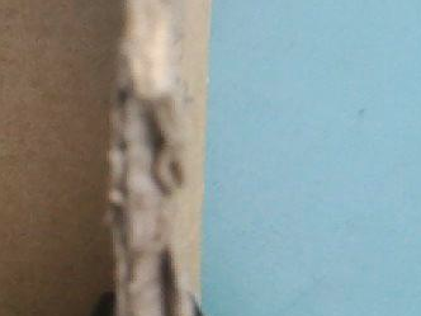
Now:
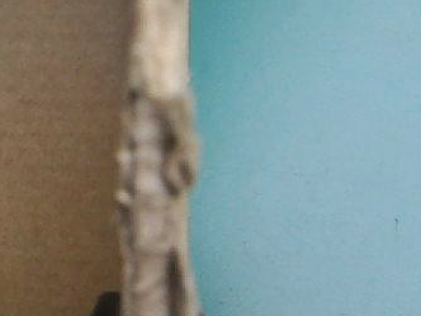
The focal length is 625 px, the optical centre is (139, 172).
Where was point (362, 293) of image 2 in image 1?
[305, 196]
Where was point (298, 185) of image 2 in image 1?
[249, 67]
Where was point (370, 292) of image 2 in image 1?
[315, 195]
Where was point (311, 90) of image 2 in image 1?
out of view
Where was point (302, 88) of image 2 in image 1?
out of view
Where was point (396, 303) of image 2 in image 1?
[341, 209]
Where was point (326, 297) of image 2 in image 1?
[266, 198]
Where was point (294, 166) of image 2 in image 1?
[247, 43]
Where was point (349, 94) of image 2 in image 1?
out of view
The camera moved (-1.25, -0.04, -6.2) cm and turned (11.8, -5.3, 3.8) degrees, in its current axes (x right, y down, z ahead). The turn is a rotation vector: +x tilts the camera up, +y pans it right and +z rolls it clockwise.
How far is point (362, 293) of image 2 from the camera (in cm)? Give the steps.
Match in image 1: (305, 196)
Lens distortion: small
Without the rotation = (305, 196) rotated by (-11.8, 5.3, -3.8) degrees = (380, 317)
Parallax in y = 317 - 293 = 24 px
Pixels from centre = 317 - 172 = 145 px
Depth = (focal length · move down - pixels from centre · move ahead) / parallax = (625 · (-0.04) - 145 · (-6.2)) / 24 = (-25 - (-899)) / 24 = 874 / 24 = 36.4 cm
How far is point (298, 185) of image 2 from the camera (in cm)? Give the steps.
Match in image 1: (249, 67)
Lens distortion: small
Without the rotation = (249, 67) rotated by (-11.8, 5.3, -3.8) degrees = (305, 187)
Parallax in x = 305 - 298 = 7 px, too small to triangulate
Depth by eye ≈ 38.3 cm
